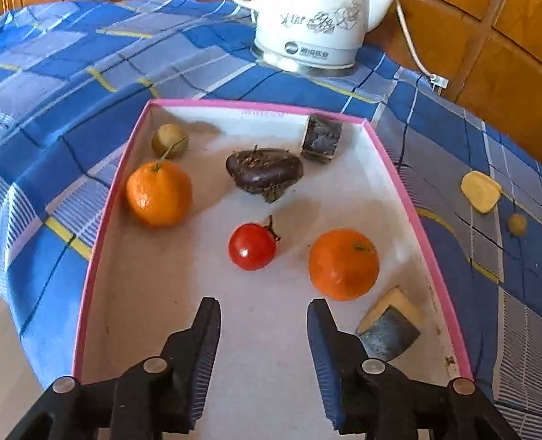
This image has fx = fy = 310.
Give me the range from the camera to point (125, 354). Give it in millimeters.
131 millimeters.
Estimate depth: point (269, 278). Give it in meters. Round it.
0.17 meters.
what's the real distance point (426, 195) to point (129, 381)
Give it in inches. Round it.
9 inches.
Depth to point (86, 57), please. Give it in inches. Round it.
13 inches.
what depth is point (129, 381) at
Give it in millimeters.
65 millimeters.
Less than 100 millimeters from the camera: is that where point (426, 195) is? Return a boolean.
False
